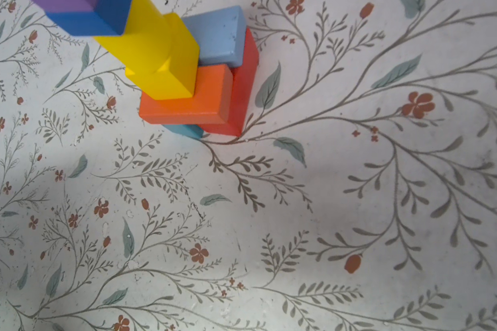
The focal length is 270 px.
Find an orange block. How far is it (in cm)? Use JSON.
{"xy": [206, 108], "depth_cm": 15.9}
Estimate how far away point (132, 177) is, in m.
0.23
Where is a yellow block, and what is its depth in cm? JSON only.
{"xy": [142, 46], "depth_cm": 12.5}
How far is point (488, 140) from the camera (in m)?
0.14
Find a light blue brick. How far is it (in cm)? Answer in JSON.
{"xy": [219, 28], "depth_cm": 16.3}
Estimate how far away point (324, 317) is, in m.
0.16
